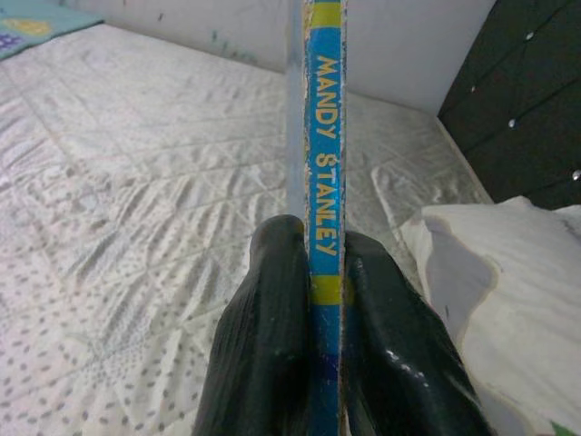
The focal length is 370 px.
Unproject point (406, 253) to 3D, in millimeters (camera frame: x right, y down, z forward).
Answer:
(219, 71, 722)

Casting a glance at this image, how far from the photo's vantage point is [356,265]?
7.4 cm

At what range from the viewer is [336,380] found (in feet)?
0.235

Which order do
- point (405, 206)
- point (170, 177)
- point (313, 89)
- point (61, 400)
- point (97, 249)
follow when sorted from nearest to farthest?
point (313, 89) < point (61, 400) < point (97, 249) < point (170, 177) < point (405, 206)

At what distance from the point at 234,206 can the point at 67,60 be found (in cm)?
70.9

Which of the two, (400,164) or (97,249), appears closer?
(97,249)

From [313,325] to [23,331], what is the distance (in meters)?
0.483

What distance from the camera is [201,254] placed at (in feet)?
1.905

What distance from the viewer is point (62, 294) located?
468 mm

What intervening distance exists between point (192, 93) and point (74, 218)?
1.898 ft

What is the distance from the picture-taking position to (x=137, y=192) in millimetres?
655

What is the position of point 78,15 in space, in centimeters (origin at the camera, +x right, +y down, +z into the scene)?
(-73.5, -68.6, 124.6)

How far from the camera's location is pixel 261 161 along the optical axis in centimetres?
84.4

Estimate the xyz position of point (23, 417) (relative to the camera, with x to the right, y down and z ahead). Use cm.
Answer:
(-26.6, 19.5, 36.1)

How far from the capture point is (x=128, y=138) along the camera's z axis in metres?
0.776

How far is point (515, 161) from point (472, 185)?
0.426ft

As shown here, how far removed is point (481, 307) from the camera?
19.19 inches

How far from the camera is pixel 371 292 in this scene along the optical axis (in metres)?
0.067

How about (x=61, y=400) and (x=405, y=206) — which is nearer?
(x=61, y=400)

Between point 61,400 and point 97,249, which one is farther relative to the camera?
point 97,249

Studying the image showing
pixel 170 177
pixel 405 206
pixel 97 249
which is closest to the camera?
pixel 97 249

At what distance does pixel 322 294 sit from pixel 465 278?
535 millimetres

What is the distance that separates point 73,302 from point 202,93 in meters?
0.746
